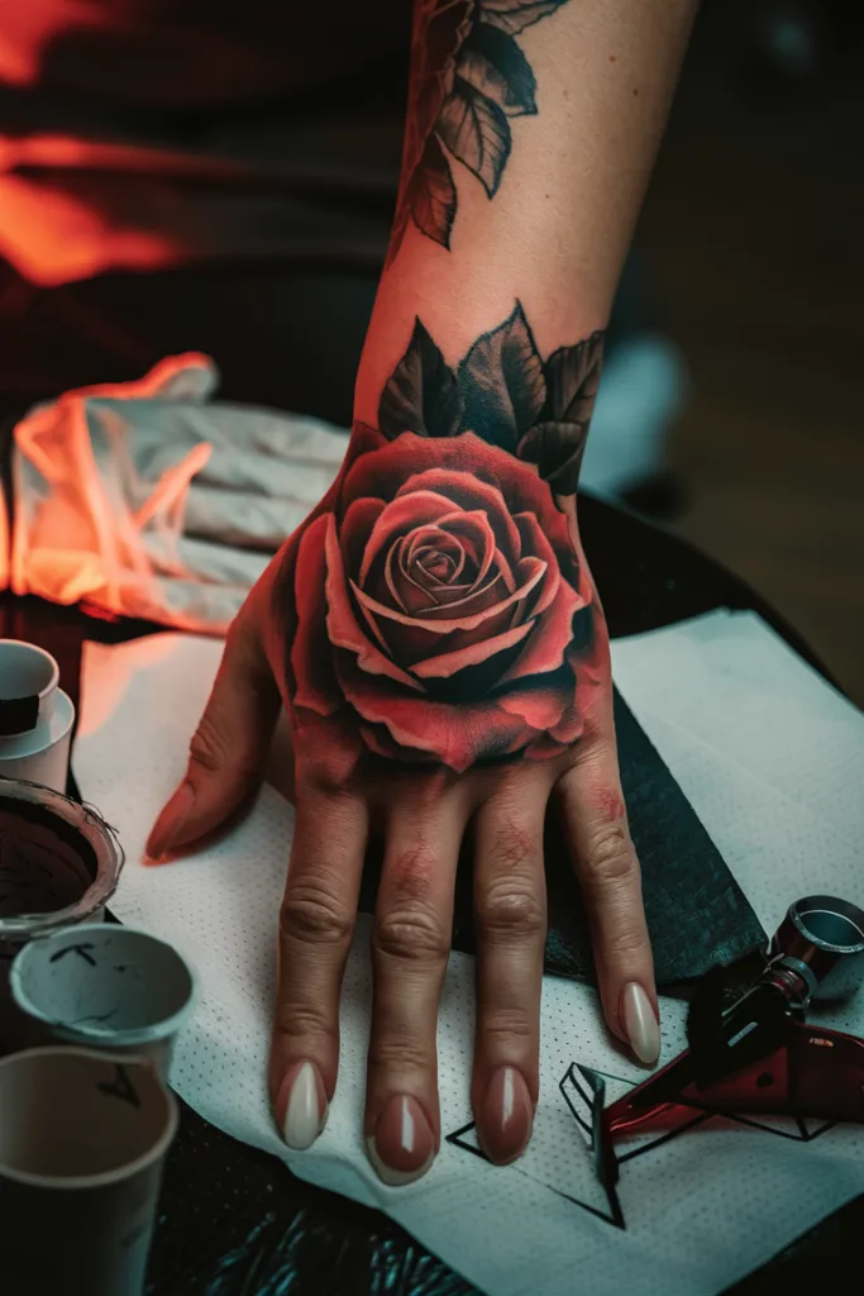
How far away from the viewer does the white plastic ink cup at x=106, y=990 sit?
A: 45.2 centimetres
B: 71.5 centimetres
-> A
